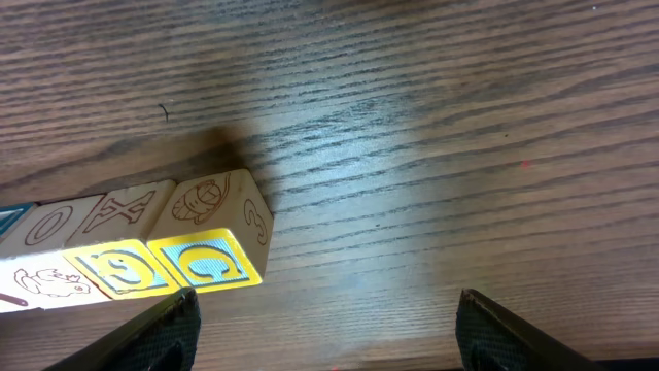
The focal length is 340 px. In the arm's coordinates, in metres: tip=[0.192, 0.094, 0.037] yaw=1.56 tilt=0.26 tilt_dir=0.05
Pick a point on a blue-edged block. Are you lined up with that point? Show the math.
Blue-edged block: pixel (22, 212)
Spot straight below the gripper: (325, 197)
Error right in the image: about -0.121 m
Error up in the image: about -0.006 m
Image right, in the arm's axes = (cos(yaw), sin(yaw)) = (cos(1.56), sin(1.56)) = (0.011, 1.000)
Image up, in the arm's axes = (-sin(yaw), cos(yaw)) = (-1.000, 0.011)
Move = error right * image right + error up * image up = -0.121 * (0.011, 1.000) + (-0.006) * (-1.000, 0.011) = (0.005, -0.121) m
Goal = tip + move = (0.192, 0.094) + (0.005, -0.121) = (0.197, -0.027) m
Distance to move = sqrt(0.005^2 + (-0.121)^2) = 0.121 m
Lined up (within 0.02 m)? 0.121 >= 0.02, so no
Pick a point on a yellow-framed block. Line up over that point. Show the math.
Yellow-framed block: pixel (202, 257)
Spot straight below the gripper: (325, 197)
Error right in the image: about -0.040 m
Error up in the image: about 0.000 m
Image right, in the arm's axes = (cos(yaw), sin(yaw)) = (cos(1.56), sin(1.56)) = (0.011, 1.000)
Image up, in the arm's axes = (-sin(yaw), cos(yaw)) = (-1.000, 0.011)
Move = error right * image right + error up * image up = -0.040 * (0.011, 1.000) + 0.000 * (-1.000, 0.011) = (0.000, -0.040) m
Goal = tip + move = (0.192, 0.094) + (0.000, -0.040) = (0.192, 0.054) m
Distance to move = sqrt(0.000^2 + (-0.040)^2) = 0.040 m
Lined up before moving (within 0.02 m)? 0.040 >= 0.02, so no
